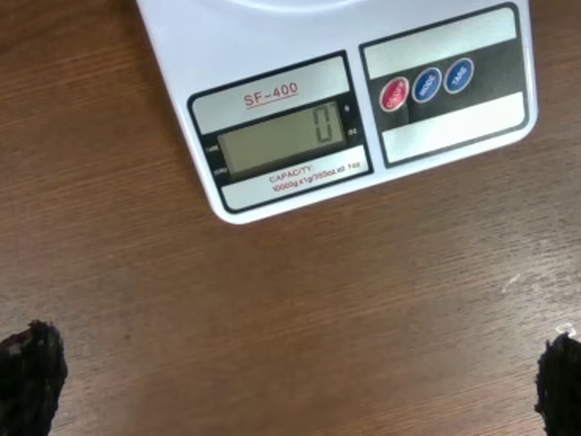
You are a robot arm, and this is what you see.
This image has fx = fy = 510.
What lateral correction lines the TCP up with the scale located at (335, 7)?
1.0 cm to the right
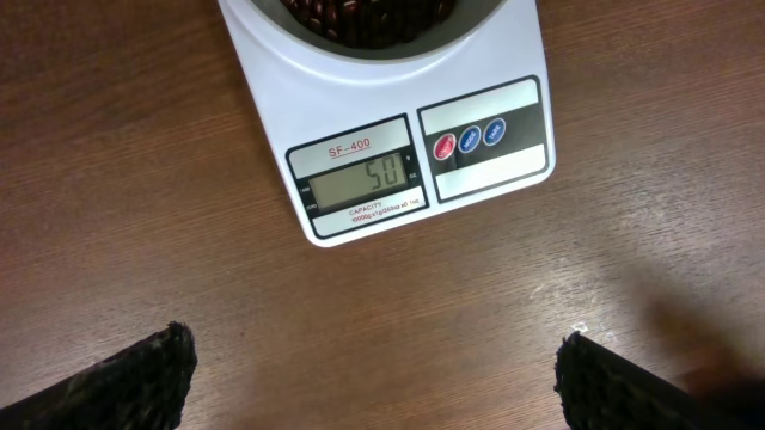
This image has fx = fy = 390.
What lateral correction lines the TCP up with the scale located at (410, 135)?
1.5 cm to the right
